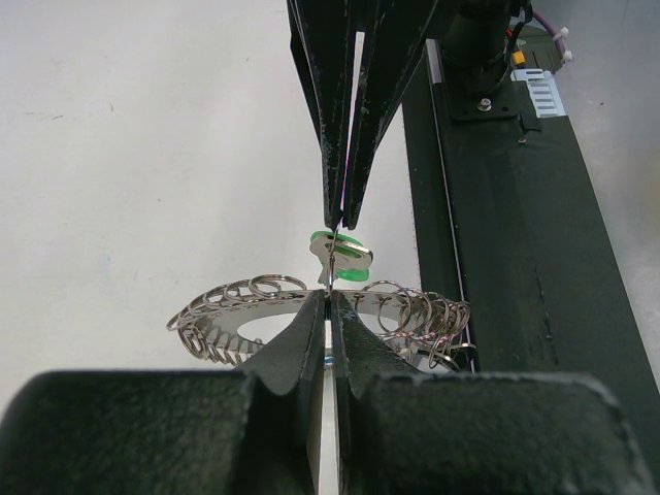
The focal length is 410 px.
Q1. What is the depth value of point (606, 98) (centimeters)? Just the number.
A1. 41.5

Q2. what is distance of point (154, 158) to the camera
Use centimeters. Just the number.
A2. 44.4

Q3. If I'm looking through this camera, how far away is point (482, 123) (centimeters)? Just the number.
A3. 41.6

Q4. Please tell me the depth of point (87, 90) as seen from the camera. Use centimeters. Just the number.
A4. 50.1

Q5. Less than 30cm between the lens and point (520, 140)? Answer yes or no.
A5. No.

Q6. Guess how far point (211, 102) is from the lens. Use centimeters. Just the number.
A6. 47.1

